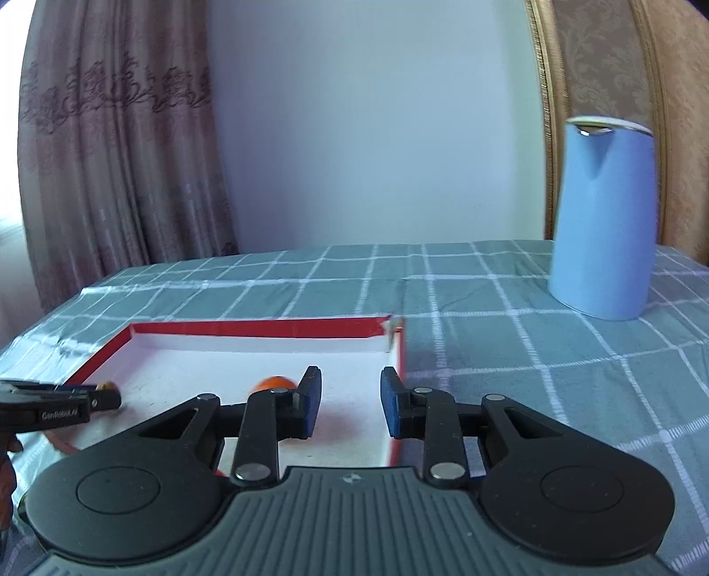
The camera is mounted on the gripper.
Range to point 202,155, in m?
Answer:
1.210
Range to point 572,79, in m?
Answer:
0.589
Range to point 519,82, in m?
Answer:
0.733
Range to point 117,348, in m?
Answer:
0.318
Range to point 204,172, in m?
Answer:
1.239
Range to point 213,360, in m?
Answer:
0.318
